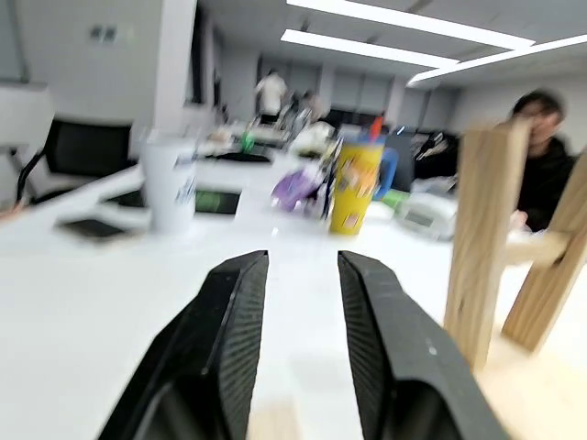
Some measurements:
Q: how far away is the spot at (474, 349) from the camera in this shot
[m]
A: 0.225
Q: Work out how much farther the spot at (444, 213) lies from the camera than the spot at (475, 313) does. [m]
A: 0.400
Q: depth of the spot at (218, 276)
[m]
A: 0.072
Q: I'm trying to figure out if the spot at (158, 197) or the spot at (323, 209) is closer to the camera. Which?
A: spot at (158, 197)
Q: Camera-to-spot at (413, 207) range? [m]
A: 0.677
Q: how far the spot at (475, 313) from the spot at (158, 197)
[m]
A: 0.460
